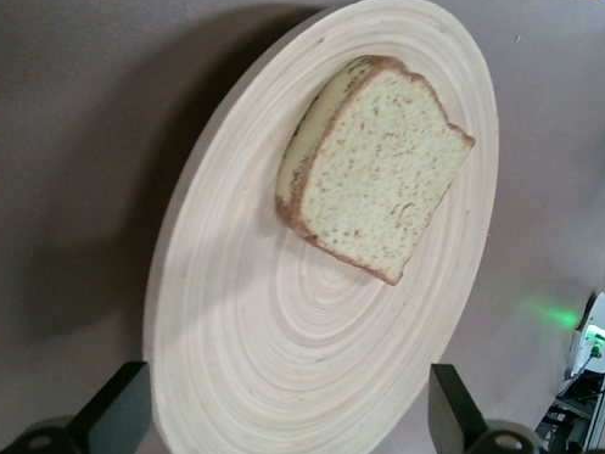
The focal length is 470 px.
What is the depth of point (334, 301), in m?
0.311
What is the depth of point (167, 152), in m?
0.211
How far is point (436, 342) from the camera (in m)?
0.386
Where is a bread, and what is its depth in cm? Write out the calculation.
Pixel: (384, 178)
Edges: (322, 249), (419, 74)
Apparent span = √((419 - 322)² + (249 - 74)²) = 200 px
True span ≈ 10.6 cm
Depth = focal length · true span / apparent span = 470 · 10.6 / 200 = 24.9 cm
